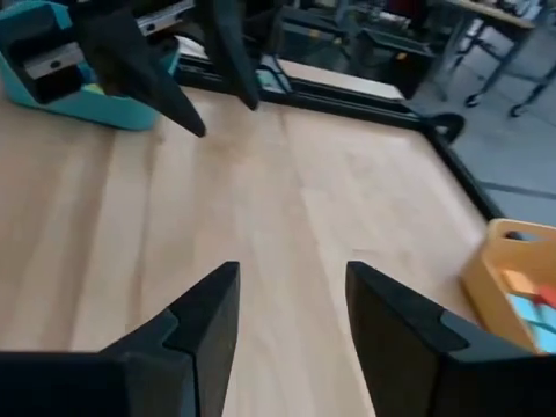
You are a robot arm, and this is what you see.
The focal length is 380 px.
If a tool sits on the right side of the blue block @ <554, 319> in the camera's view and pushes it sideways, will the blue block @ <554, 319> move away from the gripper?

no

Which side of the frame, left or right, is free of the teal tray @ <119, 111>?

right

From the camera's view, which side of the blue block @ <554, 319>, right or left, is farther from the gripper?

right

